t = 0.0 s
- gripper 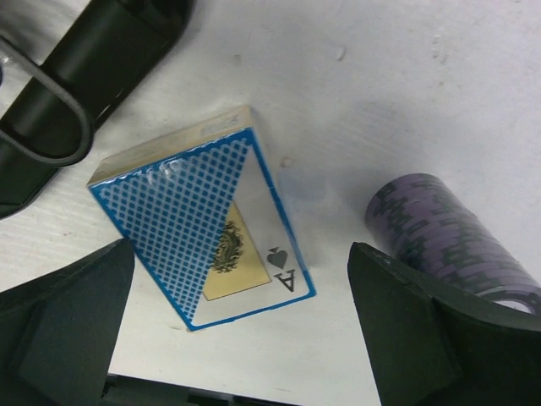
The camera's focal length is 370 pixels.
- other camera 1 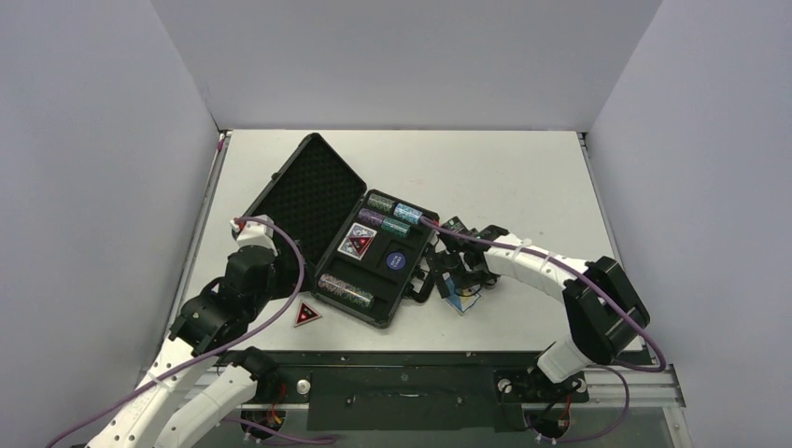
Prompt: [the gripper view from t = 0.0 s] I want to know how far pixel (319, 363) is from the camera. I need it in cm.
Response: The estimated depth of pixel (319, 363) from the camera is 24.1 cm.

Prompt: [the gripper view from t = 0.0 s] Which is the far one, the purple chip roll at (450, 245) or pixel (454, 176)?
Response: When the purple chip roll at (450, 245) and pixel (454, 176) are compared by camera distance, the farther is pixel (454, 176).

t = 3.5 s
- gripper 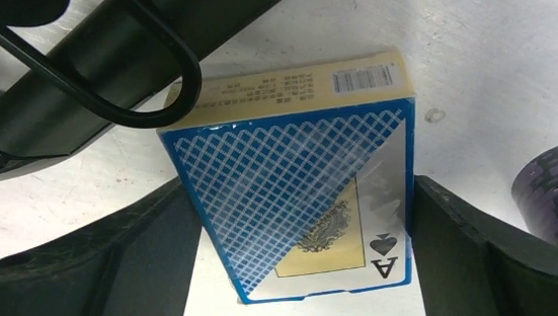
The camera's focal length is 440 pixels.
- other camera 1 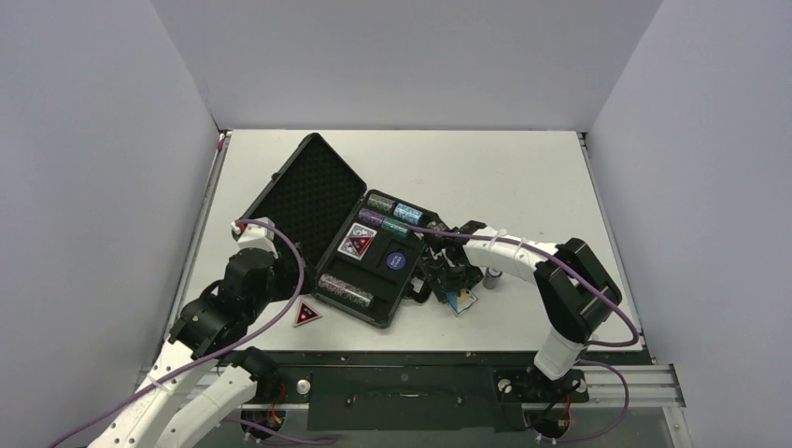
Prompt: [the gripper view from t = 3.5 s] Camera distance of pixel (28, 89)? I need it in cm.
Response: Pixel (28, 89) has a depth from the camera of 10.2 cm.

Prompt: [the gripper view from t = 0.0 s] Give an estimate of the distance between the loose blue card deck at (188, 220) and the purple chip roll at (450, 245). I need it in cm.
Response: Taking depth into account, the loose blue card deck at (188, 220) and the purple chip roll at (450, 245) are 9.5 cm apart.

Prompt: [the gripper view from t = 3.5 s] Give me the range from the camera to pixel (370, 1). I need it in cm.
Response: The distance from the camera to pixel (370, 1) comes out to 10.7 cm.

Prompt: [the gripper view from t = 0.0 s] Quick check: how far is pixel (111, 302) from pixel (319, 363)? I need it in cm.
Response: A straight line from pixel (111, 302) to pixel (319, 363) would be 16.4 cm long.

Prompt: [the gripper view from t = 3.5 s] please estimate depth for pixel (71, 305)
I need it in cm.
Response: In camera coordinates, pixel (71, 305) has a depth of 7.1 cm.

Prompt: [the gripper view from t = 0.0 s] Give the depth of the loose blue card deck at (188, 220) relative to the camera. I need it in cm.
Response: The loose blue card deck at (188, 220) is at a depth of 14.1 cm.

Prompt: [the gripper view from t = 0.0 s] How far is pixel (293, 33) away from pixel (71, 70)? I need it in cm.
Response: distance from pixel (293, 33) to pixel (71, 70) is roughly 7.4 cm

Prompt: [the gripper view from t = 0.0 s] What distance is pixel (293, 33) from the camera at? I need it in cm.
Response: Seen from the camera, pixel (293, 33) lies at a depth of 12.8 cm.

